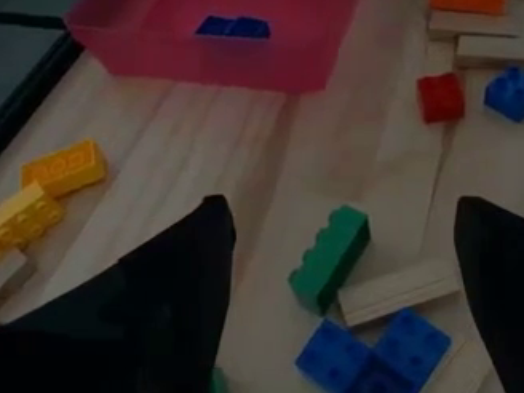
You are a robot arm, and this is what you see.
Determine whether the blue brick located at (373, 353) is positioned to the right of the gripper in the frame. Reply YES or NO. YES.
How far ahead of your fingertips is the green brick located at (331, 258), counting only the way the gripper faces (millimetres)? It's 177 millimetres.
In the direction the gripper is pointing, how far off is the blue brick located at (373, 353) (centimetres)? That'd be 13.3 centimetres.
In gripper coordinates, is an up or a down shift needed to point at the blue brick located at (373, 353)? It's down.
